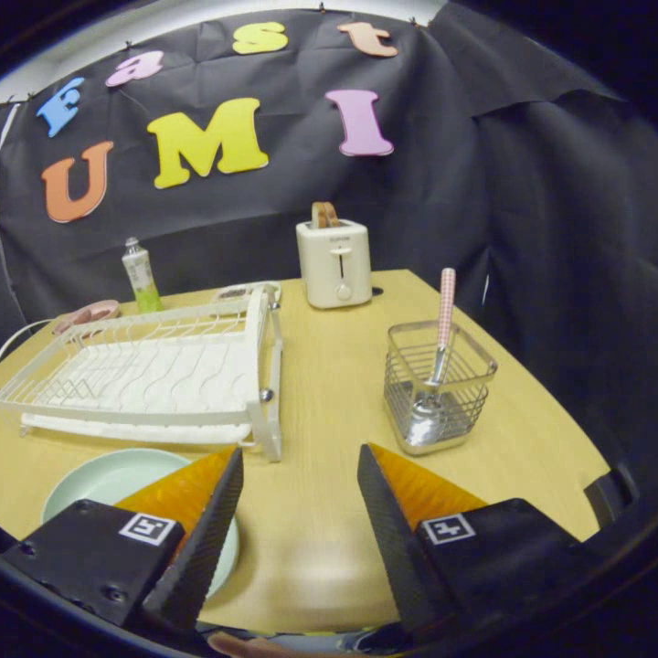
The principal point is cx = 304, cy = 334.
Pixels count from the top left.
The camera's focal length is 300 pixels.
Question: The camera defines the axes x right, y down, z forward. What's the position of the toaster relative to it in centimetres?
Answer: (5.2, -15.0, 50.1)

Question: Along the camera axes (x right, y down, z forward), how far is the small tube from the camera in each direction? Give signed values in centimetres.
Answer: (-37.0, -16.0, 58.1)

